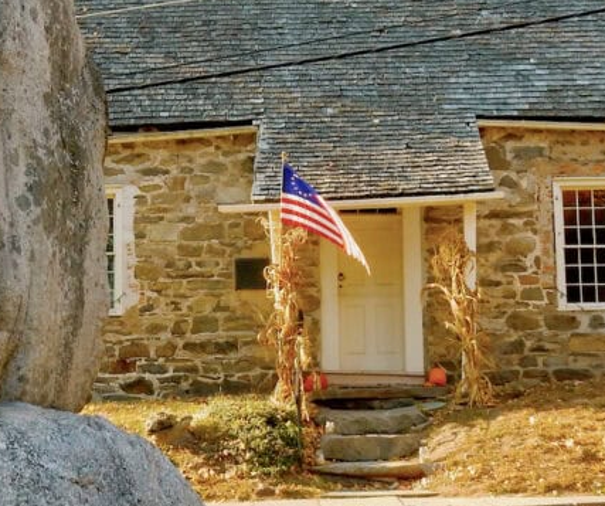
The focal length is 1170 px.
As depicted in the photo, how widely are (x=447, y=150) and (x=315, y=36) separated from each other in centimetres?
308

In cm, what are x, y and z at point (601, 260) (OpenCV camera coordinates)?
(418, 10, 1690)

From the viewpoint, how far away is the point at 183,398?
15964 mm

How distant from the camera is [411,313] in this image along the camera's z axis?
1611 centimetres

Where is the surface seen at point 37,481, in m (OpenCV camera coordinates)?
(-0.87, 0.75, 3.80)

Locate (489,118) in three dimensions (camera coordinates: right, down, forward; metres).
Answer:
(2.55, -1.85, 16.35)

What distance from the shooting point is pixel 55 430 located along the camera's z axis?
160 inches

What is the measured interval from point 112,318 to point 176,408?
85.6 inches

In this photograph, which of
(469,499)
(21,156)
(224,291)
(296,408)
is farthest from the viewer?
(224,291)

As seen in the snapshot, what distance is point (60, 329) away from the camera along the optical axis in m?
4.70

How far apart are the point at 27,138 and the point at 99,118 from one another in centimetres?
66

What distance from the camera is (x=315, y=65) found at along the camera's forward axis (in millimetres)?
17381

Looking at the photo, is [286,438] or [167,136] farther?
[167,136]

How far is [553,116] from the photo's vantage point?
1639 centimetres

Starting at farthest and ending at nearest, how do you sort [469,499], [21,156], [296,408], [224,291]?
[224,291] → [296,408] → [469,499] → [21,156]

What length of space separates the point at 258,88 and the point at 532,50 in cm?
410

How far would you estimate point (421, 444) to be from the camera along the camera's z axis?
1384 centimetres

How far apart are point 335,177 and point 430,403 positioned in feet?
10.3

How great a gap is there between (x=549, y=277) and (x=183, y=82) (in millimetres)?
5799

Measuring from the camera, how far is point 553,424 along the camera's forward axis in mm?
13425

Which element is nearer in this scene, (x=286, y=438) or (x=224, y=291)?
(x=286, y=438)

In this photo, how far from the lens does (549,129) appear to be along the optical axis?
1656cm

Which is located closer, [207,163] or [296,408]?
[296,408]
